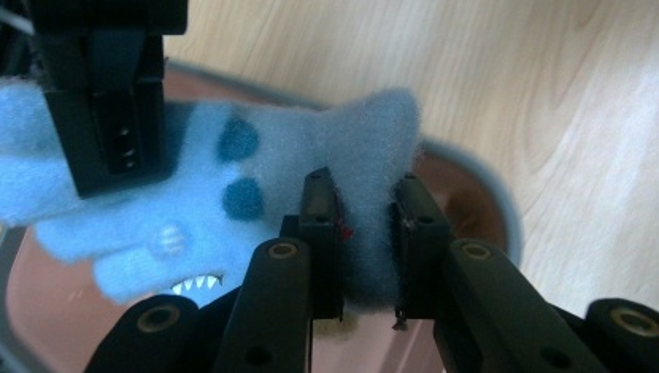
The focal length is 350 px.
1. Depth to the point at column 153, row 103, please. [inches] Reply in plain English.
The estimated depth of the point at column 153, row 103 from the camera is 3.4 inches.
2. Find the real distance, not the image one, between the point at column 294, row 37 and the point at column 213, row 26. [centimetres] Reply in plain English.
Straight-line distance, the point at column 294, row 37 to the point at column 213, row 26: 8.2 centimetres.
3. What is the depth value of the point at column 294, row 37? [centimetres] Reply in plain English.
The camera sees the point at column 294, row 37 at a depth of 26.6 centimetres.
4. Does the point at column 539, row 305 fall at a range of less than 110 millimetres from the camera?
yes
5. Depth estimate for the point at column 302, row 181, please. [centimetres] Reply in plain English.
The point at column 302, row 181 appears at a camera distance of 9.4 centimetres.
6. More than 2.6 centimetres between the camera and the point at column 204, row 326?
yes
